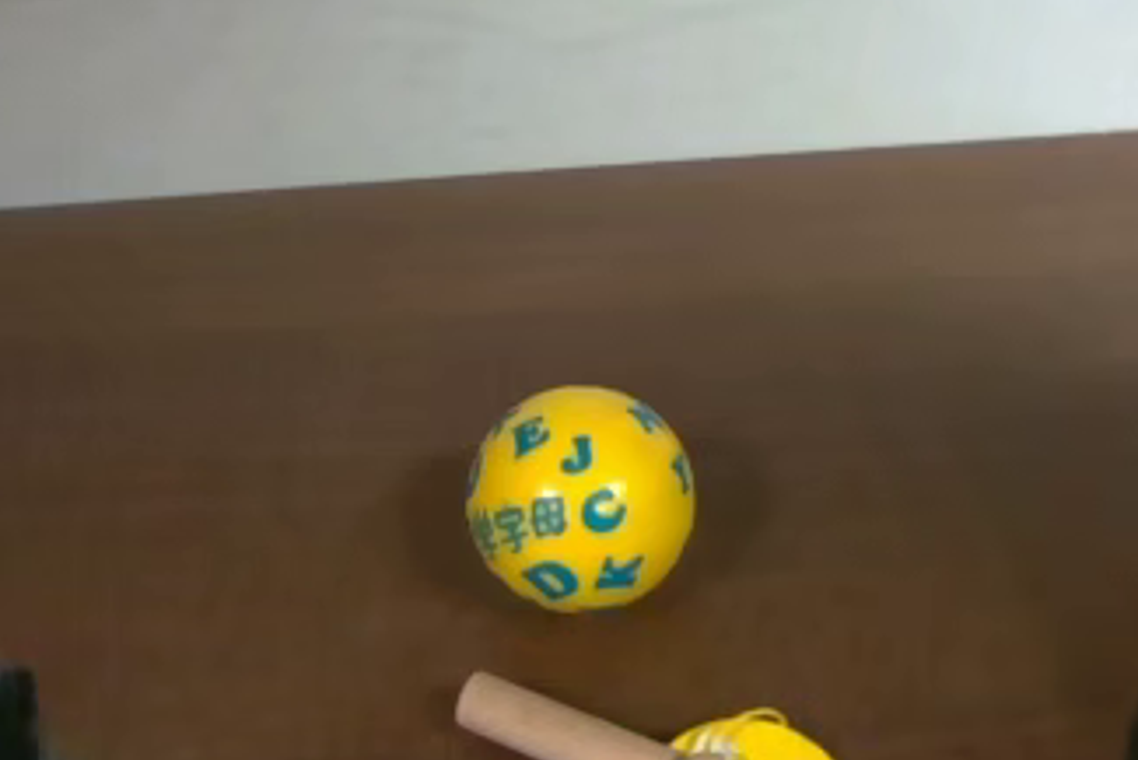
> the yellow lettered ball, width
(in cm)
6.1
